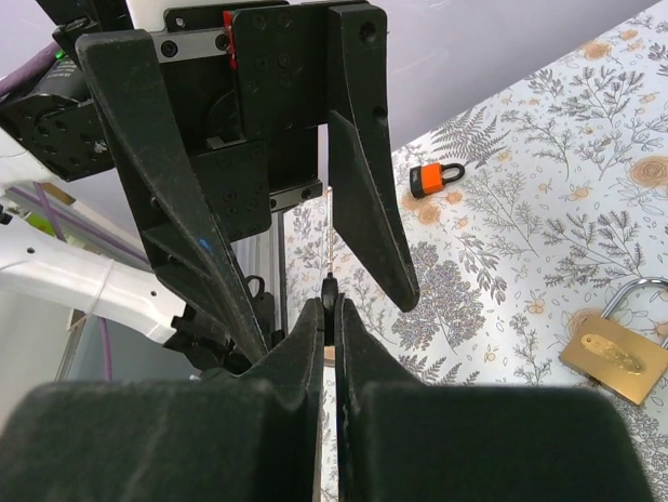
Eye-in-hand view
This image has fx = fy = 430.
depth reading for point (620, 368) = 33 cm.
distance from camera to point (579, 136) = 49 cm.
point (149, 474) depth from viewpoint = 3 cm.
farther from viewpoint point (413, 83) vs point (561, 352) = Point (413, 83).
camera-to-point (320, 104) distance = 19 cm.
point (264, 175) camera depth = 19 cm.
